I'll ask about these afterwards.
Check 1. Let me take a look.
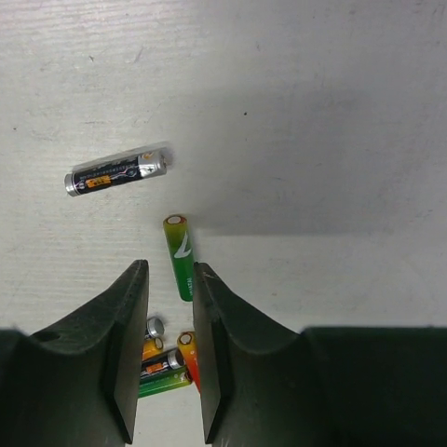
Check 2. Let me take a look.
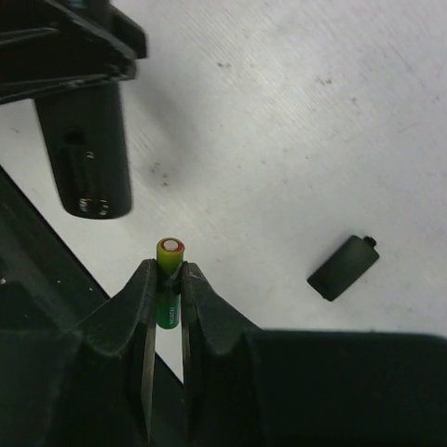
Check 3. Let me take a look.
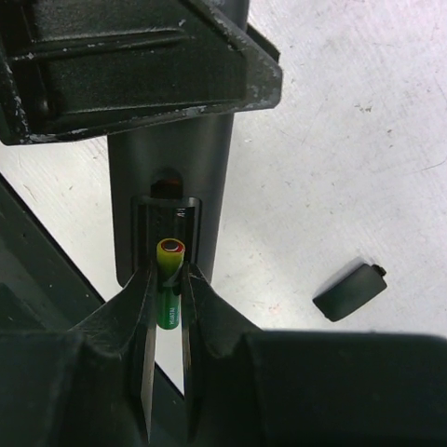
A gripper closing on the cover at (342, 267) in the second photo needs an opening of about 2.6 cm.
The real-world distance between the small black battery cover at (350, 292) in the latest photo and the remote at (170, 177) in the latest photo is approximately 23.3 cm.
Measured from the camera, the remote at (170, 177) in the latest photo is 13.8 cm away.
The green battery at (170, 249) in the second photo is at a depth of 13.6 cm.
